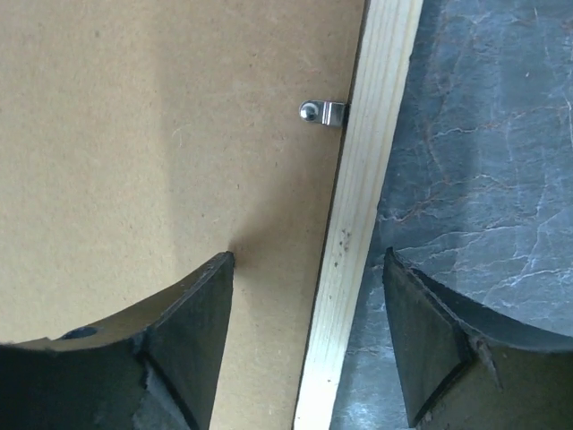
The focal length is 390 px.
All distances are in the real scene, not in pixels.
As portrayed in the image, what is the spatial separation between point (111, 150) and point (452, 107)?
0.127 m

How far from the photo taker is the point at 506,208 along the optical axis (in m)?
0.139

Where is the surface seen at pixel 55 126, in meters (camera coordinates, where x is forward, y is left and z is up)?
(0.154, 0.088, 0.034)

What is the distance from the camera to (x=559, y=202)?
0.442 feet

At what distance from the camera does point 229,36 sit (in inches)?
5.16

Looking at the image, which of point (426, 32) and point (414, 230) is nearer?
point (426, 32)

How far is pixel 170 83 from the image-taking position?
0.140 meters

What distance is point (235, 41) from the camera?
0.131 meters

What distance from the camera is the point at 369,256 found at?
0.155 metres

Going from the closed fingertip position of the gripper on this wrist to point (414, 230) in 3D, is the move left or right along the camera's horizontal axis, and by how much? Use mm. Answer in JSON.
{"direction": "right", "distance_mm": 41}

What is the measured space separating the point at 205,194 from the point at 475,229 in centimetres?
10.4

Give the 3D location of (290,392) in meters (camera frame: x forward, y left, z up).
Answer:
(0.173, -0.002, -0.080)

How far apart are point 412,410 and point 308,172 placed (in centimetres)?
8.3

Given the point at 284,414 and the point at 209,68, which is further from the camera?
the point at 284,414

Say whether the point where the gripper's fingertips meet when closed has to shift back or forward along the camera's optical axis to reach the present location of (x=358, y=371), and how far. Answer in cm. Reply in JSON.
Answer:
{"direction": "forward", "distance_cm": 2.2}

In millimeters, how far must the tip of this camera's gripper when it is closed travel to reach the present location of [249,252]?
24

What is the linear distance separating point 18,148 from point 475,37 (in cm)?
17.7

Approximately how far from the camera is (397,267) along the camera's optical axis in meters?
0.125

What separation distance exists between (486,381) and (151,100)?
0.440 ft

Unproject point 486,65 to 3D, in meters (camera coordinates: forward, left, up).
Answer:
(0.127, -0.068, 0.051)

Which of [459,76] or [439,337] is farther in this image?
[459,76]

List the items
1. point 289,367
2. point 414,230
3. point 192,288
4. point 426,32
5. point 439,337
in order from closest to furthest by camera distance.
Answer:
point 439,337, point 192,288, point 426,32, point 414,230, point 289,367

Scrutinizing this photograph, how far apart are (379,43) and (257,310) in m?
0.110

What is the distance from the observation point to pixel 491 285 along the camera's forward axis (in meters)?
0.148

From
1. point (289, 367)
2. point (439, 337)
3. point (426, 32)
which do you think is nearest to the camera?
point (439, 337)

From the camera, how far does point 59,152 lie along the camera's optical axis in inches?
6.16

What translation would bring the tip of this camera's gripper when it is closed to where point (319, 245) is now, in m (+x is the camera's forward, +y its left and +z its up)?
(0.000, -0.004, 0.006)
